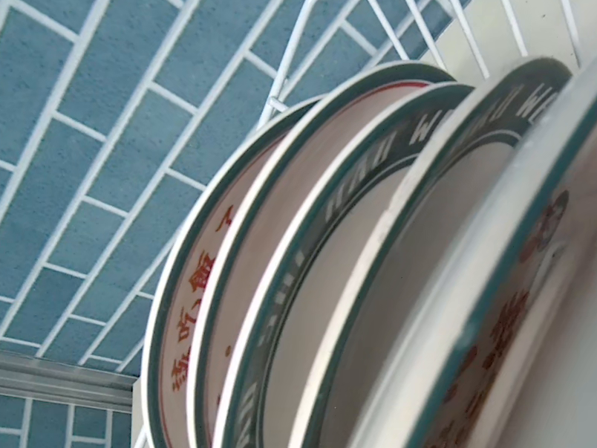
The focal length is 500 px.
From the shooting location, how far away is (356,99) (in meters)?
0.168

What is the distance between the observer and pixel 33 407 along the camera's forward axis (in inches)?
25.03

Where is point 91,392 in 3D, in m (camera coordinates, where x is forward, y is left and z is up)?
(0.658, 0.236, -0.193)

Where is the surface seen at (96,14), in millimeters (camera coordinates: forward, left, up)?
(413, 120, 119)

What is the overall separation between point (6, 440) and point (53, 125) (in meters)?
0.334

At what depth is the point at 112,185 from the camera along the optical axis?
50.1 centimetres

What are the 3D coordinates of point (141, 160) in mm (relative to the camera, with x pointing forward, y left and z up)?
(487, 119, 42)

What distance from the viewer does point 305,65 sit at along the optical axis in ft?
1.439

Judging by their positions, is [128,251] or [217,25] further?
[128,251]

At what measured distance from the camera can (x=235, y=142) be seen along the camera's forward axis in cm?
48.2

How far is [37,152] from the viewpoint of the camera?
47.8 centimetres

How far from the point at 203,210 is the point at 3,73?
307 mm

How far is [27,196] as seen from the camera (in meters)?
0.504

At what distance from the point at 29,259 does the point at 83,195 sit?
93mm

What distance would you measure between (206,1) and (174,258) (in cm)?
26.8

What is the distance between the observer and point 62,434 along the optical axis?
63.0 centimetres

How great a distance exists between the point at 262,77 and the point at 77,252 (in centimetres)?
24.4

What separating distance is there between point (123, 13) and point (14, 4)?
59 mm

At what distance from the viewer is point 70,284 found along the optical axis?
1.894ft
